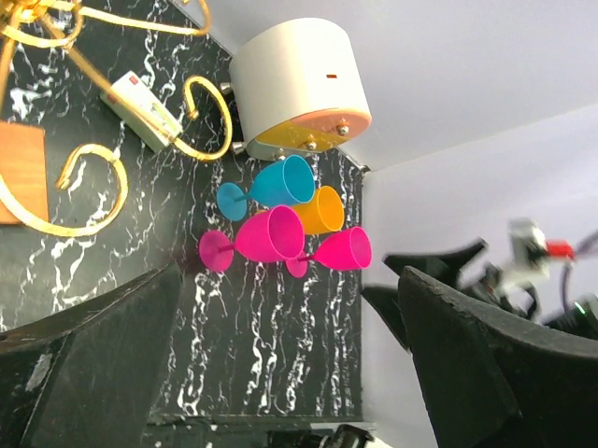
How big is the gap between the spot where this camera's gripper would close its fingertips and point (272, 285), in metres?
0.601

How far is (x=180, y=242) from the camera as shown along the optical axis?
594 mm

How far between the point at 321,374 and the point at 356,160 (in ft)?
2.154

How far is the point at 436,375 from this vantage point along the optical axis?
10.9 cm

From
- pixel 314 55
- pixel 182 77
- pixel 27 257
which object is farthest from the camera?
pixel 182 77

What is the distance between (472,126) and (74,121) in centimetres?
92.2

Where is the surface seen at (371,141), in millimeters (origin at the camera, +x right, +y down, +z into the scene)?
(232, -250, 1074)

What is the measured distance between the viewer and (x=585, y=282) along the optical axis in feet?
2.401

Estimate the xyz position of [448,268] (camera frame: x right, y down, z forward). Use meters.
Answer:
(0.190, 0.051, 0.445)

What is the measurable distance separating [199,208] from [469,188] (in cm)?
72.4

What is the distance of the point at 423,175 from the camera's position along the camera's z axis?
42.65 inches

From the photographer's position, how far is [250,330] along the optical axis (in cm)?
67.0

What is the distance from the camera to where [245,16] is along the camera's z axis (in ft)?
2.417

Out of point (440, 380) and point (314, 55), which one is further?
point (314, 55)

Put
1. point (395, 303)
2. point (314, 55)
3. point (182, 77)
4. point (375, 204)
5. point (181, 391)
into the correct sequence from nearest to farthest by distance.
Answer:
point (395, 303) → point (181, 391) → point (314, 55) → point (182, 77) → point (375, 204)

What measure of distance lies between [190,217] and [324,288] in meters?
0.396

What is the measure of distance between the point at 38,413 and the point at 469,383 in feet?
0.306

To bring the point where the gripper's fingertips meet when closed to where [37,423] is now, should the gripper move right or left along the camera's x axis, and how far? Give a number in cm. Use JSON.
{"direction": "left", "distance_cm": 4.7}

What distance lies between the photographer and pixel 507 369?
73 millimetres

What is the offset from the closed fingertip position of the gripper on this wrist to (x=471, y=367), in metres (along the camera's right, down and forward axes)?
(0.045, 0.015, -0.062)

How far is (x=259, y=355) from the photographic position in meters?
0.674

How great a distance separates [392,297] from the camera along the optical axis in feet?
1.252

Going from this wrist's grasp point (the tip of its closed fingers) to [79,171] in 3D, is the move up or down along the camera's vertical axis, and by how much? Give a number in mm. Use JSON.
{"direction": "up", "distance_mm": 94}

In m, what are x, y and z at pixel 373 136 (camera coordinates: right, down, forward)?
(0.234, -0.259, 1.056)

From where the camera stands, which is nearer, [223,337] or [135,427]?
[135,427]

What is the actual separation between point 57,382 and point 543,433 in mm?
93

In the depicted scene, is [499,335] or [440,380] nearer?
[499,335]
